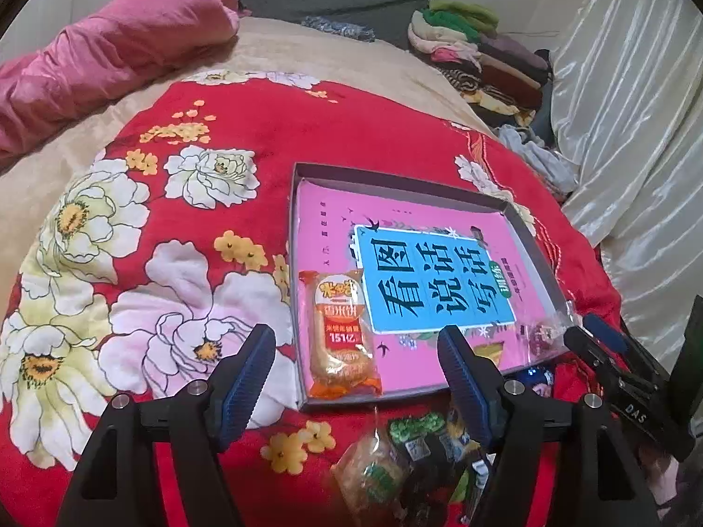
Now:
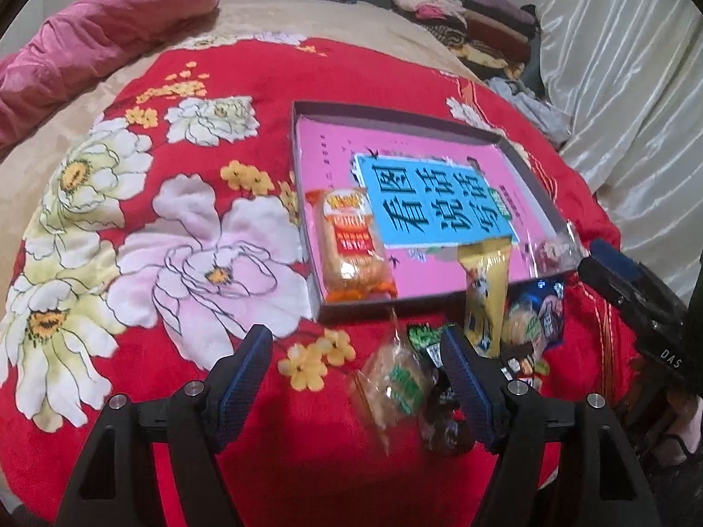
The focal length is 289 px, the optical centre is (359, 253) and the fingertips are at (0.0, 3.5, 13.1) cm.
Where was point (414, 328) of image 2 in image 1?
[396, 422]
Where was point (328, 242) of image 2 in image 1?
[317, 333]
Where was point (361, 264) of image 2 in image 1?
[347, 360]
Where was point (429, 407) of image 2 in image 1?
[403, 492]
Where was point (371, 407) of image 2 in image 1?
[345, 496]
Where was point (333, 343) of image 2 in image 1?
[314, 435]
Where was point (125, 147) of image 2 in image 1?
[122, 195]
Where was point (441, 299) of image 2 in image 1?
[425, 396]
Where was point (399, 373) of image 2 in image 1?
[375, 470]
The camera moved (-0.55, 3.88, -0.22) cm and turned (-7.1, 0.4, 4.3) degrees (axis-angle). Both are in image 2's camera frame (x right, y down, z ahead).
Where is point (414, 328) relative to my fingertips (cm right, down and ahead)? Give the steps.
Match in image 1: (396, 422)
Lens distortion: too large to triangulate
Depth by eye ≈ 18.2 cm
Right of the camera ≈ 3.6 cm
Down from the camera ≈ 4.9 cm
Offset = (right, down, depth) - fingertips = (3.6, 4.9, 18.2) - (0.0, 3.5, 13.1) = (3.6, 1.4, 5.1) cm
If I closed now, would that point be between the fingertips? no
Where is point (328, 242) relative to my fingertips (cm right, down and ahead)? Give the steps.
Match in image 1: (317, 333)
Lens distortion: small
With the camera's turn undone = (317, 333) rotated by (7.1, -0.4, -4.3) degrees = (321, 299)
Shift in y = 299 - 242 = 57 px
Pixels from centre = 299 - 253 = 46 px
Depth = (focal length · move down - pixels from centre · move ahead) / shift = (289 · 3.88 - 46 · (-0.22)) / 57 = (1121.32 - (-10.12)) / 57 = 1131.44 / 57 = 19.8 cm
Right of the camera = (x - centre x) · depth / focal length = (328 - 359) · 19.8 / 289 = -2.1 cm
Down from the camera = (y - centre y) · depth / focal length = (242 - 253) · 19.8 / 289 = -0.8 cm
Offset = (right, down, depth) - fingertips = (-2.1, -0.8, 19.8) - (0.0, 3.5, 13.1) = (-2.1, -4.3, 6.7) cm
If I closed now, would that point be between the fingertips? no
